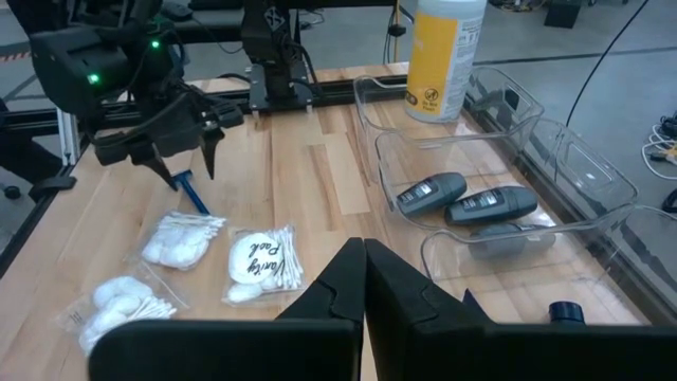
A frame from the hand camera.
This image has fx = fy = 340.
Input: Camera-to-razor located at (x=194, y=189) range in mm?
Output: Relative to the camera, the razor located at (x=194, y=189) sits at a depth of 525 mm.
Input: Roughly how much farther back than the spot at (x=531, y=107) is the spot at (x=545, y=52) in mm?
Output: In this image, the spot at (x=545, y=52) is behind the spot at (x=531, y=107) by roughly 2598 mm.
Input: The spot at (x=336, y=15) and the spot at (x=147, y=126): which is further from the camera?
Output: In this photo, of the spot at (x=336, y=15) and the spot at (x=147, y=126), the more distant one is the spot at (x=336, y=15).
